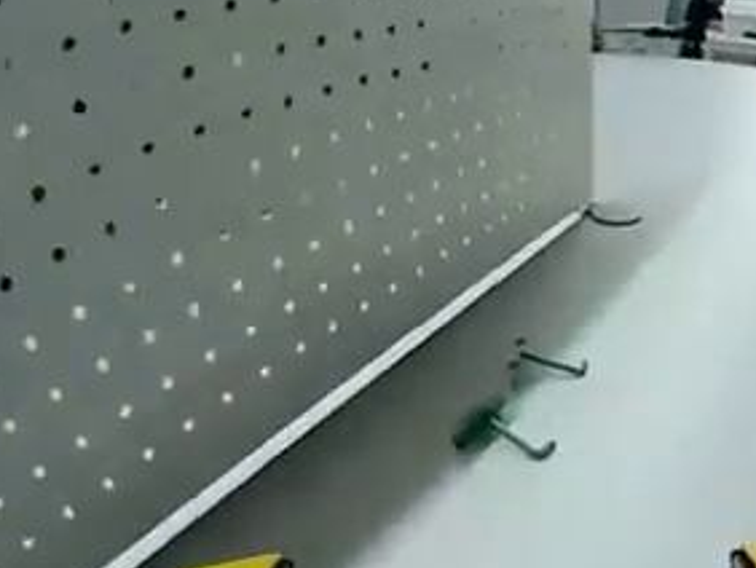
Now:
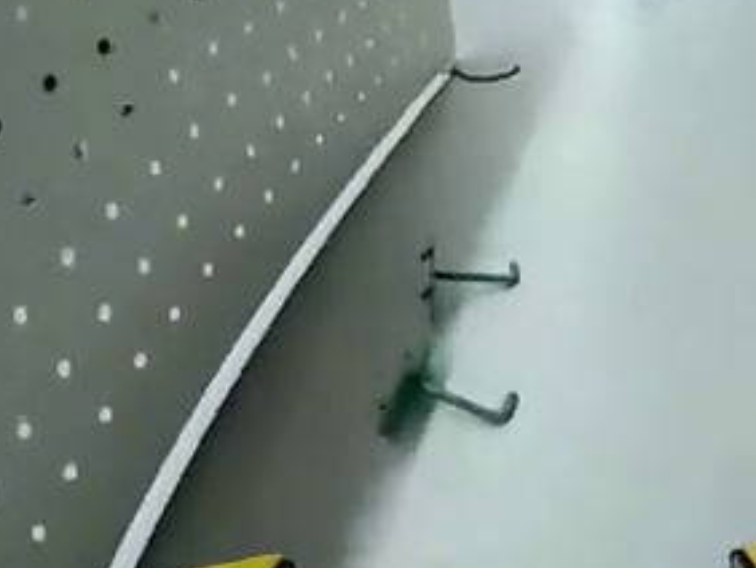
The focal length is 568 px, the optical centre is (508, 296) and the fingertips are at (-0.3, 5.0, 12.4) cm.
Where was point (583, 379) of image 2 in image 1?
[621, 442]
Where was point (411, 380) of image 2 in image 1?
[484, 415]
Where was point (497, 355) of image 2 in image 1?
[555, 417]
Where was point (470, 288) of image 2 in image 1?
[547, 371]
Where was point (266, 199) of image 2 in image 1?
[390, 290]
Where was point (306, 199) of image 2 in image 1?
[425, 296]
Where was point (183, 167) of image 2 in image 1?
[320, 257]
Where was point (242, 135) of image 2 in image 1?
[382, 238]
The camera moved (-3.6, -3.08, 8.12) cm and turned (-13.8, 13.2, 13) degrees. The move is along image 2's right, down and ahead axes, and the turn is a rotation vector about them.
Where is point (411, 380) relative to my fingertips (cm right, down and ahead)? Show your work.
Same point in image 1: (484, 415)
Lens distortion: small
Corrected for the turn = (484, 415) rotated by (13.8, -13.2, -13) degrees = (364, 296)
Shift in y = 296 - 380 = -84 px
Pixels from centre = 296 - 296 = 0 px
Depth = (focal length · move down - pixels from centre · move ahead) / shift = (568 · (-3.08) - 0 · 8.12) / (-84) = (-1749.44 - 0) / (-84) = -1749.44 / (-84) = 20.8 cm
Right of the camera = (x - centre x) · depth / focal length = (411 - 508) · 20.8 / 568 = -3.6 cm
Down from the camera = (y - centre y) · depth / focal length = (380 - 296) · 20.8 / 568 = 3.1 cm
Offset = (right, down, depth) - fingertips = (-3.6, 3.1, 20.8) - (-0.3, 5.0, 12.4) = (-3.3, -1.9, 8.4) cm
Would the fingertips close on that exact spot? no
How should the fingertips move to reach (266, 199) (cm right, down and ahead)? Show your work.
Same point in image 1: (390, 290)
Lens distortion: too large to triangulate
Depth ≈ 25.1 cm
Right of the camera ≈ -11.5 cm
Down from the camera ≈ -4.6 cm
Offset = (right, down, depth) - fingertips = (-11.5, -4.6, 25.1) - (-0.3, 5.0, 12.4) = (-11.2, -9.6, 12.7) cm
Would the fingertips close on that exact spot? no
